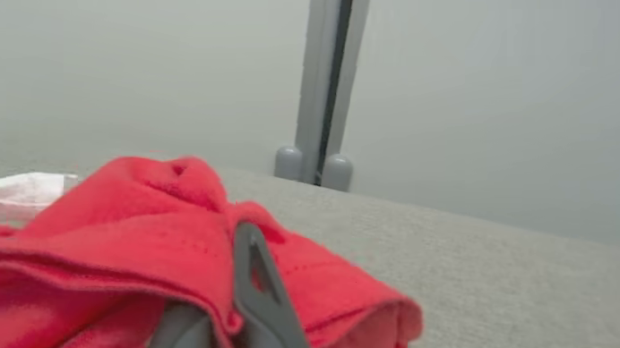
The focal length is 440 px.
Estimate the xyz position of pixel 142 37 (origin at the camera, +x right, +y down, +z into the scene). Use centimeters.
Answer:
(-23.2, -19.1, 59.1)

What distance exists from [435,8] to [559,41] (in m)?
0.13

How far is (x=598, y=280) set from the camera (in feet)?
0.95

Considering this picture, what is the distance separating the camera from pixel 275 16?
546 mm

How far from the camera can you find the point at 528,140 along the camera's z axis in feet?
1.84

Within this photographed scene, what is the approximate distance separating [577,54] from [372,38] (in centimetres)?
20.8

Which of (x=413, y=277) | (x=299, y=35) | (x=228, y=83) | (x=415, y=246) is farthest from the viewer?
(x=228, y=83)

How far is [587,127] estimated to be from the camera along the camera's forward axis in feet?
1.77

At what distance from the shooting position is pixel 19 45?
2.087ft

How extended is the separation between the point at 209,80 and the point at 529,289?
47.0 centimetres

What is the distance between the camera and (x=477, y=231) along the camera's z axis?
1.064 ft

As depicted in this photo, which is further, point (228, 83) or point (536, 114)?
point (228, 83)

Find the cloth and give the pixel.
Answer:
[165,253]

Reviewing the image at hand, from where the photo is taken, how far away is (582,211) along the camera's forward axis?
0.59m

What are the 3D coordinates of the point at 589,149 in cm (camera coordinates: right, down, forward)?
(31.2, -2.6, 55.1)

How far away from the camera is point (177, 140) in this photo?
2.175ft

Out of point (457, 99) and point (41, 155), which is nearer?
point (41, 155)

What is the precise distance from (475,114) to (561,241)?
25.2 cm
